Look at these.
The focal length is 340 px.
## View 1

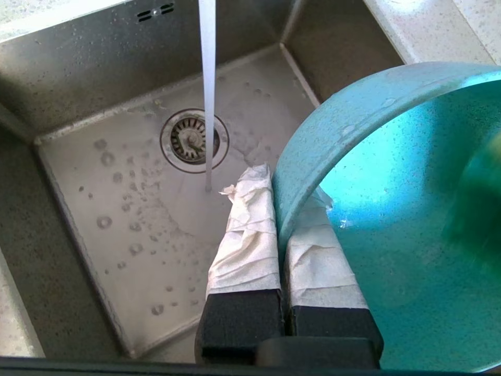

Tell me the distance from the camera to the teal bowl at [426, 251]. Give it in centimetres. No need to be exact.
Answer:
18cm
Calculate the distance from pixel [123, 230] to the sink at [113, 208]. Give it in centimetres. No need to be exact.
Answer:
4cm
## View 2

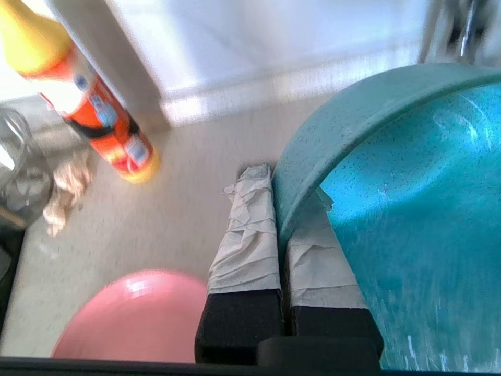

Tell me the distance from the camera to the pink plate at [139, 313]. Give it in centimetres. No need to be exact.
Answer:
35cm
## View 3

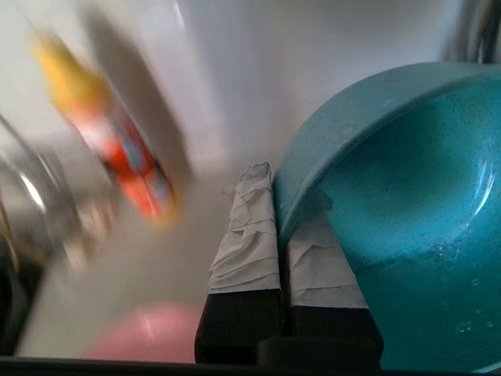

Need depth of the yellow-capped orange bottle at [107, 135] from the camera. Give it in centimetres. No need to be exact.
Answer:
37cm
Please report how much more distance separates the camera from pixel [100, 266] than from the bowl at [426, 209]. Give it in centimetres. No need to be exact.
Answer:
26cm
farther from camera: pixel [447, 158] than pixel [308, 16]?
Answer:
no
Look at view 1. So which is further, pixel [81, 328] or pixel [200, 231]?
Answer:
pixel [200, 231]
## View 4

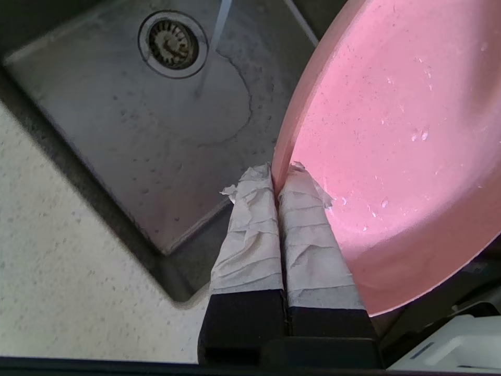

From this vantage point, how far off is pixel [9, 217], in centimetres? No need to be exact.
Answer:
29cm
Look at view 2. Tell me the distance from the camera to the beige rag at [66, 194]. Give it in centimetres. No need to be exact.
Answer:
46cm
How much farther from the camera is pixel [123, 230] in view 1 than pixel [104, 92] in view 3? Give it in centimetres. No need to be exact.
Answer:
17cm
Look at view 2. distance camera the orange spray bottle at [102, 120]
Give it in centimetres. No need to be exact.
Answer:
37cm
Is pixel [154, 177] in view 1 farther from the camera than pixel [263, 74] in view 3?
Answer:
yes
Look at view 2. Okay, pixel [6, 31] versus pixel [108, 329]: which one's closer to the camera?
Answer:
pixel [6, 31]
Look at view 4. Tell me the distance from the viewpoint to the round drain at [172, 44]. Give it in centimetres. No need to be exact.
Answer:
58cm
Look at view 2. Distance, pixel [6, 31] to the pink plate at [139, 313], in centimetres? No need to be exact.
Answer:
29cm
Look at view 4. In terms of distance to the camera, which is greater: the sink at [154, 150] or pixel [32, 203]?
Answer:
the sink at [154, 150]
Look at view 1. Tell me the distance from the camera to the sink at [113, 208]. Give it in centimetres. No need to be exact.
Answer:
53cm
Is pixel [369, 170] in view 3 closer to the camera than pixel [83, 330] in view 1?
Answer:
yes
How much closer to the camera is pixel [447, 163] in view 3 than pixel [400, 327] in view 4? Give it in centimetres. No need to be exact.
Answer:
32cm
